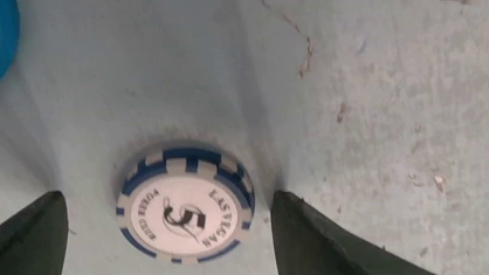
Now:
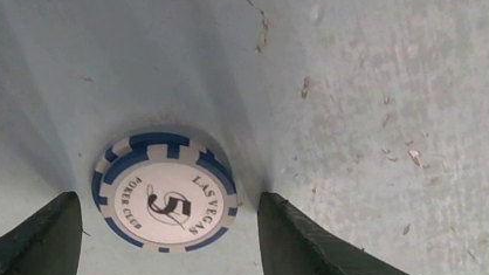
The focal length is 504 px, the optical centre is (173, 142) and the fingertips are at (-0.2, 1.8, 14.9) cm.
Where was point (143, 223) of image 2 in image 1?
[158, 234]
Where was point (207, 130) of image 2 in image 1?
[239, 148]
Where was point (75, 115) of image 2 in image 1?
[114, 127]
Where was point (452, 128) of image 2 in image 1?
[477, 157]
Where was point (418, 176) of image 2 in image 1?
[440, 201]
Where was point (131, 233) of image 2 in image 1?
[145, 243]
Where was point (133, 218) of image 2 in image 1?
[149, 229]
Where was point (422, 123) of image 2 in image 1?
[449, 151]
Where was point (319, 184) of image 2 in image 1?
[345, 204]
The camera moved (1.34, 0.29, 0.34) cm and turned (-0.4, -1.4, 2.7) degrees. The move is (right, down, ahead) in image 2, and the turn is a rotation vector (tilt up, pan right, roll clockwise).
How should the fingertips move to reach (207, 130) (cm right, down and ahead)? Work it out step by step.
In image 1: (239, 148)
Lens distortion: small
With the camera's turn undone = (239, 148) rotated by (0.4, 1.4, -2.7) degrees = (252, 141)
Disparity in x = 252 − 207 = 45 px
Pixels from centre = 252 − 173 = 79 px
Depth = (focal length × move right − pixels from centre × move ahead) ÷ disparity = (504 × 1.34 − 79 × 0.34) ÷ 45 = (675.36 − 26.86) ÷ 45 = 648.5 ÷ 45 = 14.4 cm
Right of the camera = (x − centre x) × depth ÷ focal length = (207 − 173) × 14.4 ÷ 504 = 1.0 cm
Down from the camera = (y − centre y) × depth ÷ focal length = (130 − 142) × 14.4 ÷ 504 = -0.3 cm
From the fingertips = (right, down, depth) − fingertips = (1.0, -0.3, 14.4) − (-0.2, 1.8, 14.9) = (1.2, -2.1, -0.5) cm
Is that point where the fingertips would close? maybe
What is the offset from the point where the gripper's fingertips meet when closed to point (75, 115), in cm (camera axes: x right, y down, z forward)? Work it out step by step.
In image 1: (114, 127)
Lens distortion: small
With the camera's turn undone = (114, 127) rotated by (0.4, 1.4, -2.7) degrees = (126, 126)
Disparity in x = 126 − 75 = 51 px
Pixels from centre = 126 − 173 = -47 px
Depth = (focal length × move right − pixels from centre × move ahead) ÷ disparity = (504 × 1.34 − (-47) × 0.34) ÷ 51 = (675.36 − (-15.98)) ÷ 51 = 691.34 ÷ 51 = 13.6 cm
Right of the camera = (x − centre x) × depth ÷ focal length = (75 − 173) × 13.6 ÷ 504 = -2.6 cm
Down from the camera = (y − centre y) × depth ÷ focal length = (115 − 142) × 13.6 ÷ 504 = -0.7 cm
From the fingertips = (right, down, depth) − fingertips = (-2.6, -0.7, 13.6) − (-0.2, 1.8, 14.9) = (-2.4, -2.5, -1.3) cm
Is that point where the fingertips would close? no
